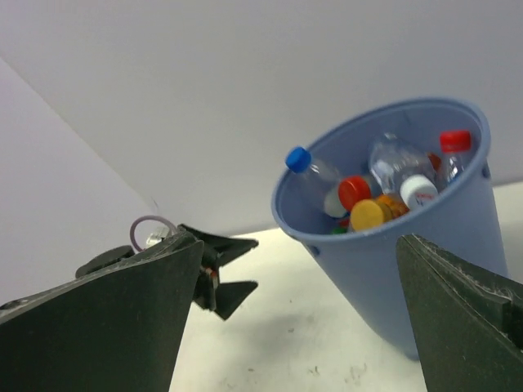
Question: Give me the depth of the white cap seen at (418,191).
1. 115mm
2. 68mm
3. 335mm
4. 196mm
Answer: 3

Question: left shift needed to align gripper with the white cap seen at (418,191)?
1. No
2. Yes
Answer: 1

Question: need to line the fingers up with the bin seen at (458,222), which way, left or right?
1. left
2. right
Answer: 2

Question: Is the bottle seen at (320,175) within a radius of 400mm around the gripper fingertips?
1. Yes
2. No
Answer: 1

Question: How far ahead along the tool axis is the bin from the TCP?
1. 101mm
2. 163mm
Answer: 1

